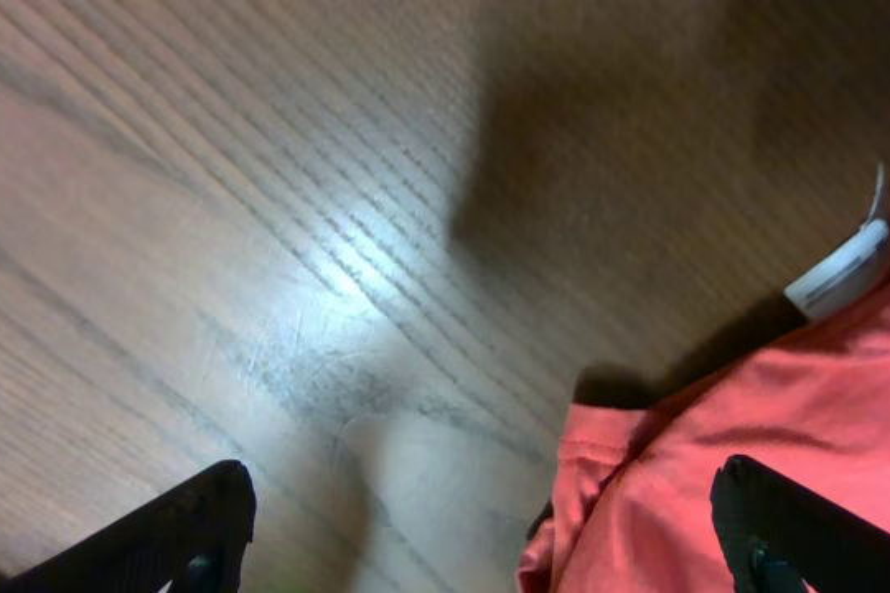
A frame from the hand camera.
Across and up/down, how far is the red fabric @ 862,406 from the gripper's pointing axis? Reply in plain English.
You'd move 11.1 centimetres right and 2.4 centimetres down.
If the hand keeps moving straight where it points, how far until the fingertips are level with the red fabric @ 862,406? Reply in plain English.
5.4 centimetres ahead.
